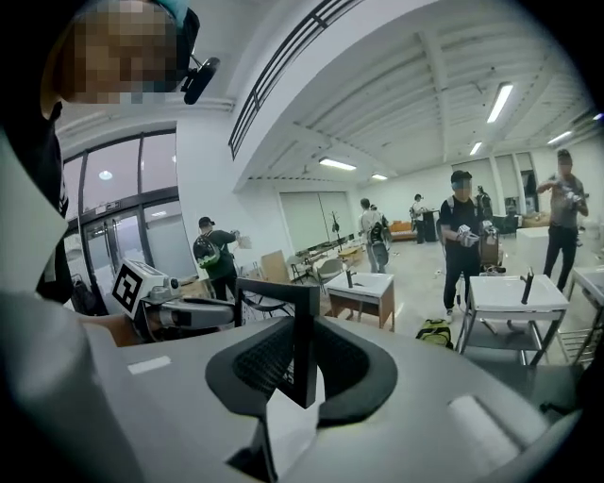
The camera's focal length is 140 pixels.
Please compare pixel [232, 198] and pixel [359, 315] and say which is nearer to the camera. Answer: pixel [359, 315]
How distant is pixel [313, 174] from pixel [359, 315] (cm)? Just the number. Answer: 387
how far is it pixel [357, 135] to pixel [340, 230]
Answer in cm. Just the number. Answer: 373
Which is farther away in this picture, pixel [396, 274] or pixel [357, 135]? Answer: pixel [396, 274]
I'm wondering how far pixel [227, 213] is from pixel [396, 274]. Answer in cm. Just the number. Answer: 399
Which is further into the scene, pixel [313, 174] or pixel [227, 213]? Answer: pixel [313, 174]
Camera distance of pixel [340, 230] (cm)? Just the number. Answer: 560
